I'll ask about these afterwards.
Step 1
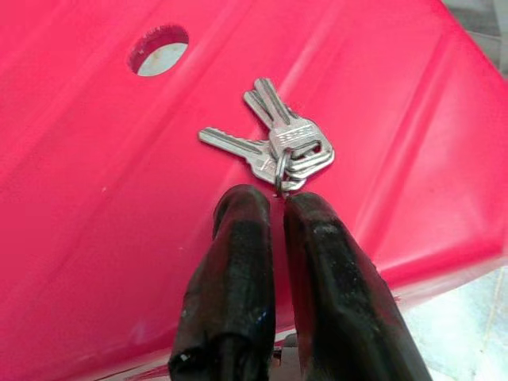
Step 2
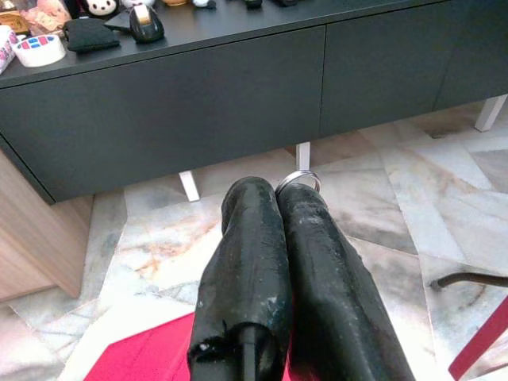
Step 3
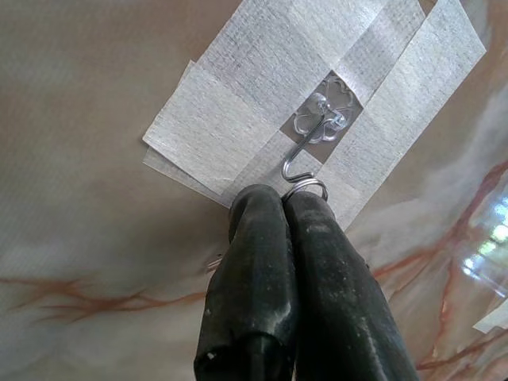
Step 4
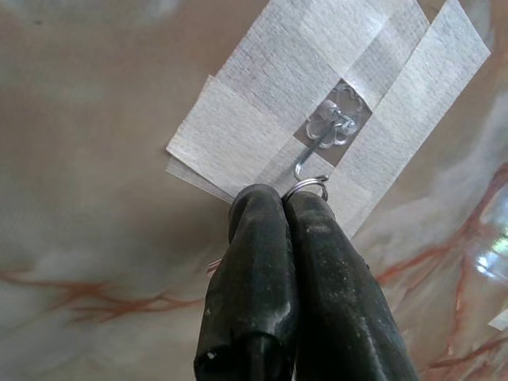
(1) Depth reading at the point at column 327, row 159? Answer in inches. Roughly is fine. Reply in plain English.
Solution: Looks like 5 inches.
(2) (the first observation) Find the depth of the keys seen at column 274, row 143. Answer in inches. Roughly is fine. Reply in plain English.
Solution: Close to 4 inches.
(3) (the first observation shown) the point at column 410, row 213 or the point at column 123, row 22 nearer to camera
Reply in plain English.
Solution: The point at column 410, row 213, it seems.
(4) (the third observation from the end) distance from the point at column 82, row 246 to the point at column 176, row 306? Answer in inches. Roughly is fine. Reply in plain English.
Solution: I get 14 inches.
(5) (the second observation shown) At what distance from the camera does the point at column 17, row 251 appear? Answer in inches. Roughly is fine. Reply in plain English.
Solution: Approximately 28 inches.
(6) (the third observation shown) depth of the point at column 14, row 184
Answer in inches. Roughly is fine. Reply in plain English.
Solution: It's roughly 3 inches from the lens.
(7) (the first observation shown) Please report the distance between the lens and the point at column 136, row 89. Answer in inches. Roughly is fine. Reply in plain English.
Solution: It's roughly 6 inches from the lens.
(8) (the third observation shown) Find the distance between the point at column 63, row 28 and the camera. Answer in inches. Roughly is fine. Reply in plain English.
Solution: Approximately 3 inches.
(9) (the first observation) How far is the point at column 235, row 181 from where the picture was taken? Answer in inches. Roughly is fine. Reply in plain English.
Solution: 5 inches, roughly.
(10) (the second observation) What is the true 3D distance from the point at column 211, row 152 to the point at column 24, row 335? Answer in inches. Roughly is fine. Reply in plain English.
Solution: ~26 inches
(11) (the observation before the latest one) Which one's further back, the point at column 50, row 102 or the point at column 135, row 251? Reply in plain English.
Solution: The point at column 135, row 251, I'd say.
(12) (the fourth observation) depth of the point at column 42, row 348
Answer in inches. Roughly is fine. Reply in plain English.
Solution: It's 5 inches away.
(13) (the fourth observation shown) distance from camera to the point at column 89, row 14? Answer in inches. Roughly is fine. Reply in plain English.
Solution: The depth is 3 inches.
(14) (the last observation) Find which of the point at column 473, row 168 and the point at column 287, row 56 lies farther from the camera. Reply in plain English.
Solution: The point at column 473, row 168.
